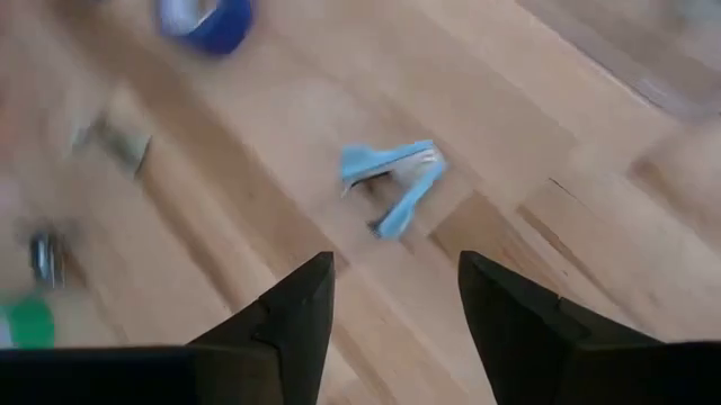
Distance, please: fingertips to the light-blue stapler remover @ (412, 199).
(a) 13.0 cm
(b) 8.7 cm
b
